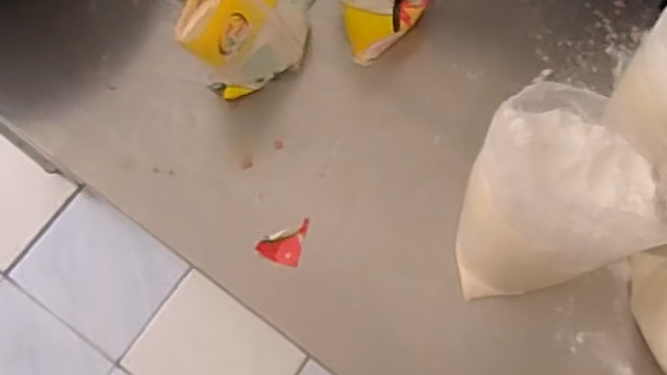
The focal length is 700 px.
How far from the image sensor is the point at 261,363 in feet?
4.678

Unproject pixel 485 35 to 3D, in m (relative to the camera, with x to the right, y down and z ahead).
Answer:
(0.161, -0.161, 0.716)

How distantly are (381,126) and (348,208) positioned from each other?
0.299ft

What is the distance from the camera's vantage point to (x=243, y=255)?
64.7cm

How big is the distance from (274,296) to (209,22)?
0.249 m

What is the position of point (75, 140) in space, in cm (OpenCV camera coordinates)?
(-25.4, -4.9, 69.6)

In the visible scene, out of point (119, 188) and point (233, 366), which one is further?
point (233, 366)

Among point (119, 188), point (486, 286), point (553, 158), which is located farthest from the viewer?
point (119, 188)

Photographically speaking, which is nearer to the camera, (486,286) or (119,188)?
(486,286)

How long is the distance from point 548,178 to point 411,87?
22.8 centimetres

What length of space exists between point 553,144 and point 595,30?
237 millimetres

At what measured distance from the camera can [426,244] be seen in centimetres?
64.7

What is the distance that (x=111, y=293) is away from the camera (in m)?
1.468

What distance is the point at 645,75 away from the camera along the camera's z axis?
56.9 centimetres

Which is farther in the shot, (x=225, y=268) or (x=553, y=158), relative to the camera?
(x=225, y=268)

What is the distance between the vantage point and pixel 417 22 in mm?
695

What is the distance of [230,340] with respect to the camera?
1.432 meters

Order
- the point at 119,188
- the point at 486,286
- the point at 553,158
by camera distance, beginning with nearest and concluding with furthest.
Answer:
1. the point at 553,158
2. the point at 486,286
3. the point at 119,188

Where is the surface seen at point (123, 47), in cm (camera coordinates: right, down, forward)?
(-21.7, -14.8, 72.3)

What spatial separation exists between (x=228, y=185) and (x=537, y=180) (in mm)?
301

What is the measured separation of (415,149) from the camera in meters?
0.674

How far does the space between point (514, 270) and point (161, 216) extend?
1.072 feet

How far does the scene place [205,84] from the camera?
70.4 cm
